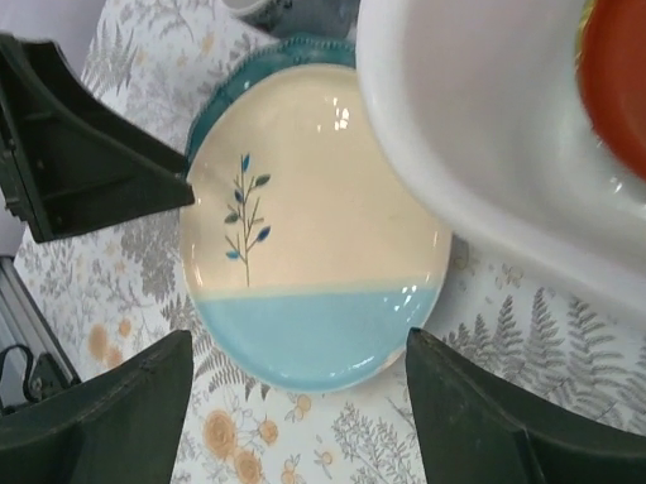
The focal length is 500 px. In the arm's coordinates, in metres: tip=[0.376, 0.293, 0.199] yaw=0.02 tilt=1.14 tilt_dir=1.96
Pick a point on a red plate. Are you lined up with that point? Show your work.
Red plate: at (645, 38)
Spot straight below the gripper: (494, 345)
Error right in the image ≈ 0.088 m
Error up in the image ≈ 0.147 m
Image right, in the arm's axes = (cos(yaw), sin(yaw)) = (cos(0.02), sin(0.02)) = (1.000, 0.020)
Image up, in the arm's axes = (-sin(yaw), cos(yaw)) = (-0.020, 1.000)
Move = error right · image right + error up · image up = 0.088 · (1.000, 0.020) + 0.147 · (-0.020, 1.000) = (0.085, 0.149) m
Target = tip + move = (0.376, 0.293) + (0.085, 0.149) = (0.461, 0.442) m
Length of the move = √(0.085² + 0.149²) = 0.172 m
Lined up (within 0.02 m)? 0.172 ≥ 0.02, so no
